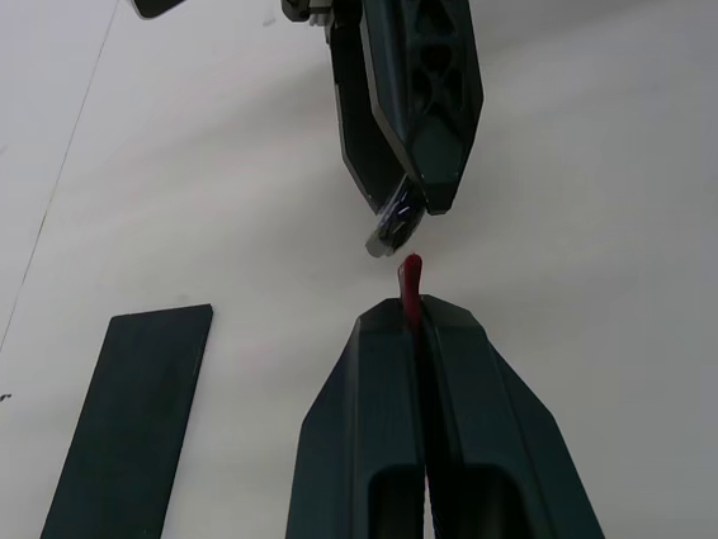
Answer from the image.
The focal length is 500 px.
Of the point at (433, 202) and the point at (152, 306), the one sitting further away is the point at (152, 306).
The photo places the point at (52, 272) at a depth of 313 mm.
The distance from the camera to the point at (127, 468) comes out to 213 mm.
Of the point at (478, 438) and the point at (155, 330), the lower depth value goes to the point at (478, 438).
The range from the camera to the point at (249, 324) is 230 mm.
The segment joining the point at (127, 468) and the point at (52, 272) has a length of 159 mm.
